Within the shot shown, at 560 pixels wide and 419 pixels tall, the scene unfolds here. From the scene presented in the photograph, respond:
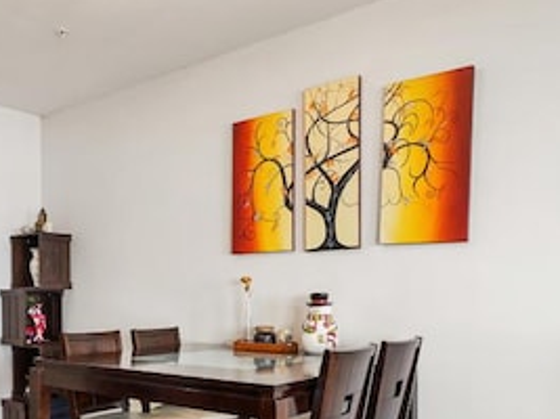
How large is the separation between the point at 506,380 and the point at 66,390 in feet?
6.18

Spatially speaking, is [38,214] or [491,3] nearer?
[491,3]

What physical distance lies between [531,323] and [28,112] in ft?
11.8

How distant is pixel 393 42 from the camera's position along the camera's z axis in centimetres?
317

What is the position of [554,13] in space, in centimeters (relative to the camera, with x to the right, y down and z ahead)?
(104, -75, 287)

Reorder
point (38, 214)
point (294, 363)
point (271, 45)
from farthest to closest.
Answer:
point (38, 214), point (271, 45), point (294, 363)

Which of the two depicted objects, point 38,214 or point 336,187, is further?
point 38,214

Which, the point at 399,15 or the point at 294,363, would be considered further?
the point at 399,15

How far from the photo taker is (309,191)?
328cm

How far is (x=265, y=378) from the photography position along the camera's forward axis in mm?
2062

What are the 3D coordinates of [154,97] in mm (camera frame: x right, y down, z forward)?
(-834, -720, 3940)

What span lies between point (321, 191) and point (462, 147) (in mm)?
663

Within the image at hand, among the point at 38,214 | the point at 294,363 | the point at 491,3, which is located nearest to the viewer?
the point at 294,363

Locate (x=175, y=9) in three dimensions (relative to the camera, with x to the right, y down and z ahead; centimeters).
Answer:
(-54, -97, 307)

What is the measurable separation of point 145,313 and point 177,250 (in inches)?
19.1

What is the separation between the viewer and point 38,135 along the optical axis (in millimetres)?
4526

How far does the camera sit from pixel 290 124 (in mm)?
3388

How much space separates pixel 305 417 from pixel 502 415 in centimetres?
81

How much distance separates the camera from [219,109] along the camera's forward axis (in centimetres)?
365

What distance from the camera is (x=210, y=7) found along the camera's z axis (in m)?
3.09

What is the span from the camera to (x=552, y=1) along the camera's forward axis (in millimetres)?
2881

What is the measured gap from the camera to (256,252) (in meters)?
3.40

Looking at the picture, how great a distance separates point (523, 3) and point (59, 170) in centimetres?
303
